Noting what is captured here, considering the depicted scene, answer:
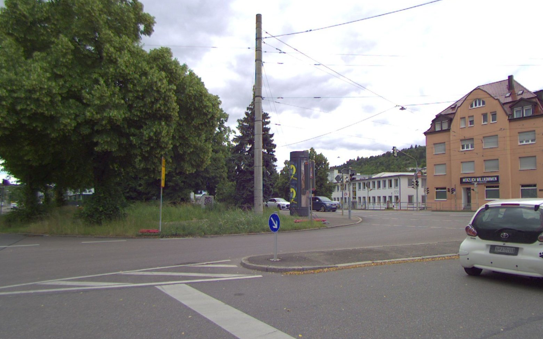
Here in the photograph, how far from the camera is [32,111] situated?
16.9m

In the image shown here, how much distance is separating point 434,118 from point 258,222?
46053 millimetres

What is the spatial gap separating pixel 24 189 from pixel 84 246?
17.7 metres

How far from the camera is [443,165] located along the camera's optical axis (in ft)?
171

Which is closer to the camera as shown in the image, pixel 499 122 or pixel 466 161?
pixel 499 122

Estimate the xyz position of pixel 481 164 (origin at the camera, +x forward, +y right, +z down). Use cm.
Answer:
(4762, 2936, -69)

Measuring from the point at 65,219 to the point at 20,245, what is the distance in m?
6.14

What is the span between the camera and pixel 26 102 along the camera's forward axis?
46.5ft

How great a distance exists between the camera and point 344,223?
61.7 ft

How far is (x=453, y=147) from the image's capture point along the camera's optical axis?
50.6 meters

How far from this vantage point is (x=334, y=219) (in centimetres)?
2026

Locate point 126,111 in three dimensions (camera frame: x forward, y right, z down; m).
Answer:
(15.55, -6.51, -2.50)

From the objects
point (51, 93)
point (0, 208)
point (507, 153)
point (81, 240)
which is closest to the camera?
point (81, 240)

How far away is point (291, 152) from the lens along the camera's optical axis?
2629 cm

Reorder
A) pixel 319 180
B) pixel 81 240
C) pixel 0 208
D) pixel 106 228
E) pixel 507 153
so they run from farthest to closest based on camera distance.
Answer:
pixel 319 180 > pixel 507 153 > pixel 0 208 > pixel 106 228 > pixel 81 240

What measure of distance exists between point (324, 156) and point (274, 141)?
46688 millimetres

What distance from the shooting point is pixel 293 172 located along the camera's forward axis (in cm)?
2610

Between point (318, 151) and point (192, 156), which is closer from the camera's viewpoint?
point (192, 156)

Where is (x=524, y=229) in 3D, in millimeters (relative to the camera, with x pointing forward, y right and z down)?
(5293, 3982, 908)

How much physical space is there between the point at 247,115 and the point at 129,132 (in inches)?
675

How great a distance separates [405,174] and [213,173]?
44.5 metres

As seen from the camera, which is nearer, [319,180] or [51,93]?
[51,93]

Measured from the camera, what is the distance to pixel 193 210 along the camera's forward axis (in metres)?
30.1
